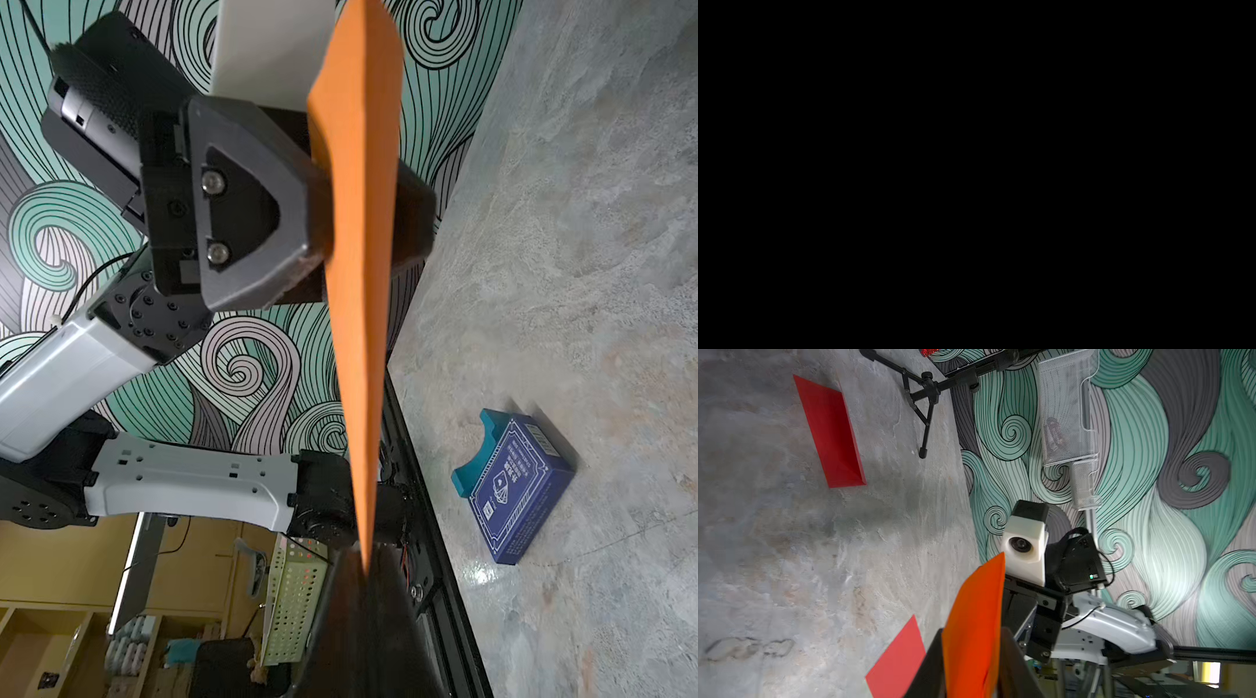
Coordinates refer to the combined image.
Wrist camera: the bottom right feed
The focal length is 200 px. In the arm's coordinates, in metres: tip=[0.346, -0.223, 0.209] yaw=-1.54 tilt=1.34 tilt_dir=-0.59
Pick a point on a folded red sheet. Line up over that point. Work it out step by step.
Folded red sheet: at (830, 434)
Where the gripper would land: (746, 633)
Error right in the picture ≈ 0.000 m
Error up in the picture ≈ 0.216 m
Picture right, in the arm's axes = (cos(yaw), sin(yaw)) = (cos(-1.54), sin(-1.54)) = (0.031, -1.000)
Picture up, in the arm's axes = (-sin(yaw), cos(yaw)) = (1.000, 0.031)
Move = error right × picture right + error up × picture up = 0.000 × (0.031, -1.000) + 0.216 × (1.000, 0.031) = (0.216, 0.007) m
New position = tip + move = (0.346, -0.223) + (0.216, 0.007) = (0.562, -0.216) m
Length of the move = √(0.216² + 0.007²) = 0.216 m
Already lined up (within 0.02 m)? 0.216 ≥ 0.02, so no
